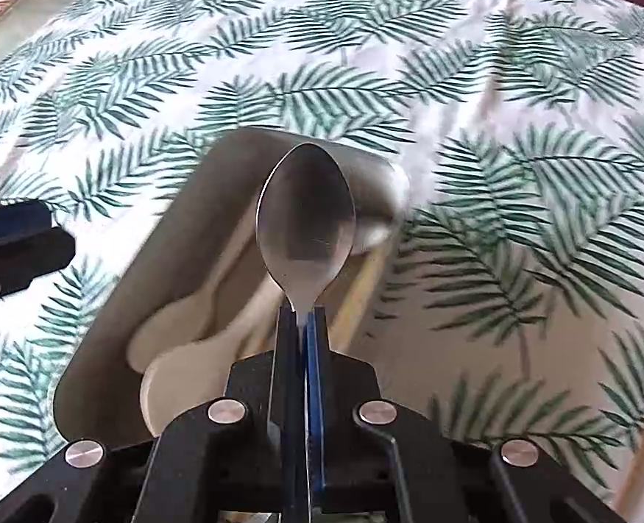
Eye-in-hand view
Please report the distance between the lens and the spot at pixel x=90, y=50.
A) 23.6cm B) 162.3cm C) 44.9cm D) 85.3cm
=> C
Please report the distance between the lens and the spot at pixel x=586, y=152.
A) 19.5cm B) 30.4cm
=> B
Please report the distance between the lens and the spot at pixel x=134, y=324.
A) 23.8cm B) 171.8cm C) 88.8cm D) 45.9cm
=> A
